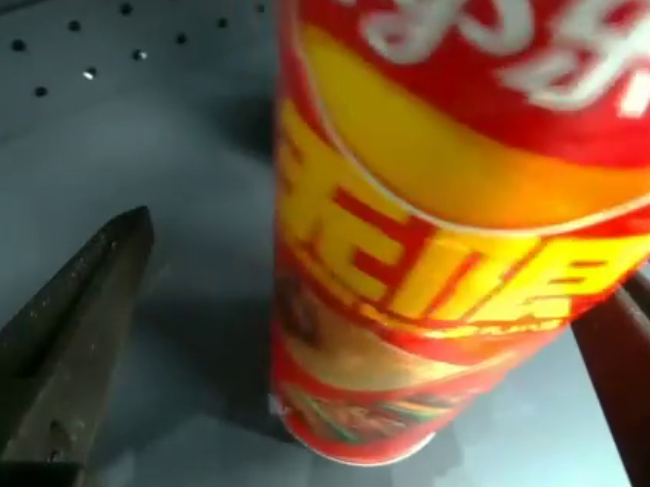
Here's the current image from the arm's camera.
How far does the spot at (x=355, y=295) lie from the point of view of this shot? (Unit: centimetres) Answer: 7.9 cm
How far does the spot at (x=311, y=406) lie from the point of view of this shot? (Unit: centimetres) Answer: 12.1 cm
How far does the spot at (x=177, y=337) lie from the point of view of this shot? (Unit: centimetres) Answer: 18.8 cm
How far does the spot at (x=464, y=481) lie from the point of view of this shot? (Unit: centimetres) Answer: 16.9 cm
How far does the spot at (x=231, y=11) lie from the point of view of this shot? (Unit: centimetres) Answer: 27.7 cm
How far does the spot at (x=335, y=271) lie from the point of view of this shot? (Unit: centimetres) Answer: 7.8 cm
